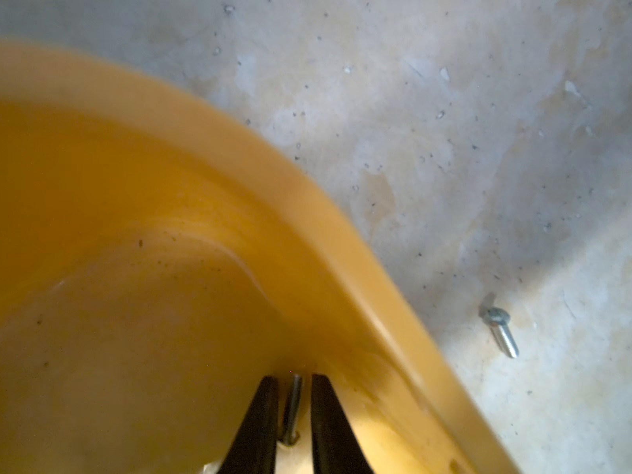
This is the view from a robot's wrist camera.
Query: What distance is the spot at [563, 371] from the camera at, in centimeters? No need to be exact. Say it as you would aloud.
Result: twelve centimetres
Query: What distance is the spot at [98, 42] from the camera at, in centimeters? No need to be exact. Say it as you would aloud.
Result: seven centimetres
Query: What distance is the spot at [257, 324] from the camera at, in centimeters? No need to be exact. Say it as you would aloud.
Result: nine centimetres
